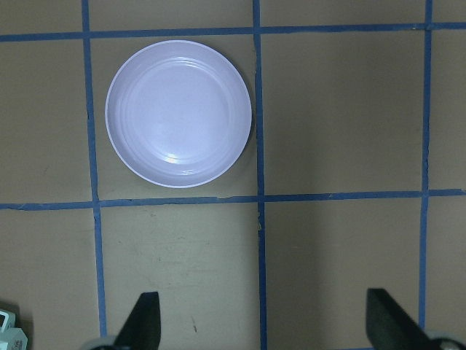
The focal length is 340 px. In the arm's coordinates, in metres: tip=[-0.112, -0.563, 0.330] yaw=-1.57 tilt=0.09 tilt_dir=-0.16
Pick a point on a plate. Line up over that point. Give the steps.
Plate: pixel (178, 102)
Where the gripper would land: (242, 208)
Offset right in the picture ≈ -0.089 m
Offset up in the picture ≈ 0.156 m
Picture right, in the arm's axes = (cos(yaw), sin(yaw)) = (cos(-1.57), sin(-1.57)) = (0.001, -1.000)
Picture up, in the arm's axes = (-sin(yaw), cos(yaw)) = (1.000, 0.001)
Move = offset right × picture right + offset up × picture up = -0.089 × (0.001, -1.000) + 0.156 × (1.000, 0.001) = (0.156, 0.089) m
New position = tip + move = (-0.112, -0.563) + (0.156, 0.089) = (0.044, -0.474) m
Length of the move = √(0.156² + 0.089²) = 0.180 m
Lined up before the move (within 0.02 m)? 0.180 ≥ 0.02, so no
